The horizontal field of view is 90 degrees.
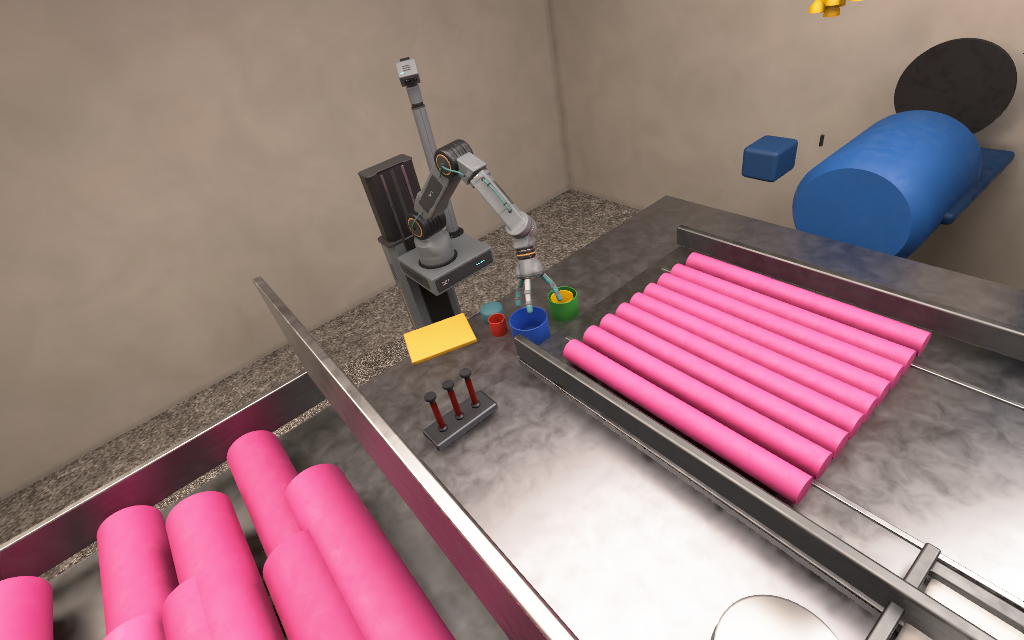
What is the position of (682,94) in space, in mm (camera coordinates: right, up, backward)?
(1078, 1425, -3211)

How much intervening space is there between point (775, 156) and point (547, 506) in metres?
1.773

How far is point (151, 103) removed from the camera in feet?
8.213

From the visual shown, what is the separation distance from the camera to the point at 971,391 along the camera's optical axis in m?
1.257

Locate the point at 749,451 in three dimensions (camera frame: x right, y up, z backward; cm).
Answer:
(54.3, -30.1, -116.2)

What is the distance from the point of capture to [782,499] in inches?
44.51

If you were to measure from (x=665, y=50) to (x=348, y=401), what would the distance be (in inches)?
122.82

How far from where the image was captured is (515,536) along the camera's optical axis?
120.9cm

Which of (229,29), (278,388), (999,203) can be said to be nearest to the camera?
(278,388)

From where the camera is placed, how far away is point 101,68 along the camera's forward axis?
2343 millimetres

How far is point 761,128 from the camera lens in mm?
2931

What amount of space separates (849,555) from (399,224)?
1.805m

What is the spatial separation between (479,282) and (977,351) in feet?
8.901

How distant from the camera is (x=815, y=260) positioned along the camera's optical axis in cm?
182.3

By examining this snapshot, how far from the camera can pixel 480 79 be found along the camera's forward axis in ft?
11.715

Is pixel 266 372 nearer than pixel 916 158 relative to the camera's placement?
No

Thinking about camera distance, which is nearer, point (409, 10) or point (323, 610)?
point (323, 610)

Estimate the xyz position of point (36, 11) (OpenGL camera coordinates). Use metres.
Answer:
(-2.013, 1.306, -2.151)

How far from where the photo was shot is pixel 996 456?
1.119 meters

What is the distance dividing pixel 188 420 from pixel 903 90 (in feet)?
13.262

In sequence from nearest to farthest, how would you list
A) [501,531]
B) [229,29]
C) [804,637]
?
1. [804,637]
2. [501,531]
3. [229,29]

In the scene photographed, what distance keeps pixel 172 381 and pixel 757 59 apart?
3838 mm
